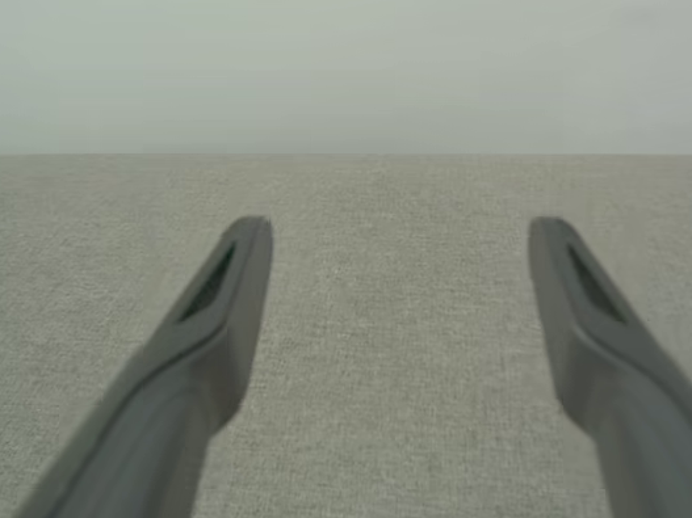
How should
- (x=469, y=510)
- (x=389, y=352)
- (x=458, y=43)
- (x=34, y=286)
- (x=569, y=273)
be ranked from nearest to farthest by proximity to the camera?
(x=569, y=273)
(x=469, y=510)
(x=389, y=352)
(x=34, y=286)
(x=458, y=43)

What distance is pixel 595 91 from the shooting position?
615 mm

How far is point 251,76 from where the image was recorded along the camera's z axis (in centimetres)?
67.2

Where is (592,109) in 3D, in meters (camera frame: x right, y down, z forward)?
(0.251, -0.152, 0.626)

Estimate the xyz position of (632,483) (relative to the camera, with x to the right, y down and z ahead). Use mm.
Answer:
(31, 25, 70)

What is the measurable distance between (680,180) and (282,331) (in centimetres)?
29.6

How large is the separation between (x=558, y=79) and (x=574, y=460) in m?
0.457

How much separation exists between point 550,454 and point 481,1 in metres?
0.461

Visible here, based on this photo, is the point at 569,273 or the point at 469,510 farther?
the point at 469,510

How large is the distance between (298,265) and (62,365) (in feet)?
0.430

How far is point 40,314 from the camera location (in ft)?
1.204

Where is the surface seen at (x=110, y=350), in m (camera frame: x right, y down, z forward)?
(-0.118, 0.045, 0.338)

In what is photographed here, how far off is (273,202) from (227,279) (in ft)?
1.169

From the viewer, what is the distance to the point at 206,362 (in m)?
0.083

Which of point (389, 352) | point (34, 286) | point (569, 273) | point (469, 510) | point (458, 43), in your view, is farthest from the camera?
point (458, 43)

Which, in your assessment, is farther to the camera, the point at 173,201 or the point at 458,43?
the point at 458,43

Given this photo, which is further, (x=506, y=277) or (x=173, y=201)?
(x=173, y=201)

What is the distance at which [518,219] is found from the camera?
402 mm

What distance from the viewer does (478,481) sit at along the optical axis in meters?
0.257

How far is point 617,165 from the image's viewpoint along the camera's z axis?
0.457 metres

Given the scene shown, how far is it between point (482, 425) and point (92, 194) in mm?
343

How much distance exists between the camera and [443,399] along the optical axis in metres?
0.290

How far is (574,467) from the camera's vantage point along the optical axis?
0.258m
